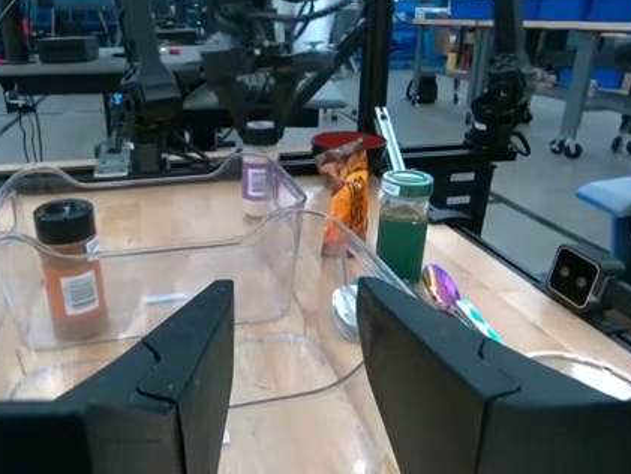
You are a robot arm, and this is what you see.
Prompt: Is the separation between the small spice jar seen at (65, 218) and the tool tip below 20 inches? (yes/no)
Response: Yes

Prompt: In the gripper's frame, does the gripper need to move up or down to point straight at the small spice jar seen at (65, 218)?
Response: Down

